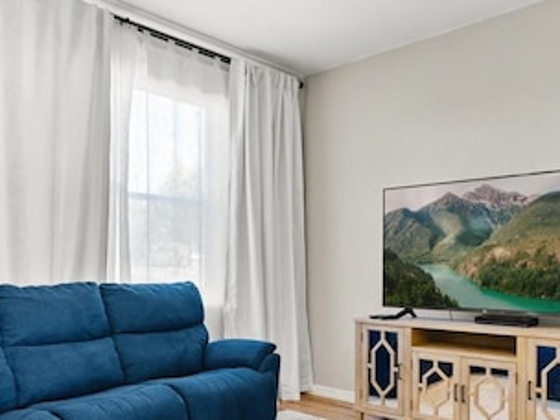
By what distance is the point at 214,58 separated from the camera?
4110 mm

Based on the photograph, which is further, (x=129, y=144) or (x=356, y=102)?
(x=356, y=102)

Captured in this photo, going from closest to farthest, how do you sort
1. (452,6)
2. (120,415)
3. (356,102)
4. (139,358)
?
(120,415) < (139,358) < (452,6) < (356,102)

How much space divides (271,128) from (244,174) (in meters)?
0.49

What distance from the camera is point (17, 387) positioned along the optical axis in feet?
7.65

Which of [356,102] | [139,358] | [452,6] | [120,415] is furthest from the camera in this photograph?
[356,102]

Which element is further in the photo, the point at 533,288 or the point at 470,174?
the point at 470,174

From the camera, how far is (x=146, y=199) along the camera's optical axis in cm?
364

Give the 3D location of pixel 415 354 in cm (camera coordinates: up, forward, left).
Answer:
(-90, 327, -84)

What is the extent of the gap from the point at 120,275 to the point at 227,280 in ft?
2.93

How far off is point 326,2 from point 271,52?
0.89 meters

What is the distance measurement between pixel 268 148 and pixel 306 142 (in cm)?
51

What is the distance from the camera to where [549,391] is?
2757 mm

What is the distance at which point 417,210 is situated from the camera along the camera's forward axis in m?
3.64

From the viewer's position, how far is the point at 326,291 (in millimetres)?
4445

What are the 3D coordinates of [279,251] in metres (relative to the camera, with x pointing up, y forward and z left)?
(-0.35, 4.37, 0.01)

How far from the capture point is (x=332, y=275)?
442 centimetres

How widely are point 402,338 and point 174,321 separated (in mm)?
1419

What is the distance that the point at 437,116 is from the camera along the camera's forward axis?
387cm

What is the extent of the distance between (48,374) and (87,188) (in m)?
1.24

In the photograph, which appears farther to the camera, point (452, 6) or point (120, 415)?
point (452, 6)

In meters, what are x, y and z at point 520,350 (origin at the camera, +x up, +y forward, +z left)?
(-0.77, 2.85, -1.30)

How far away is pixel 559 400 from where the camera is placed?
107 inches
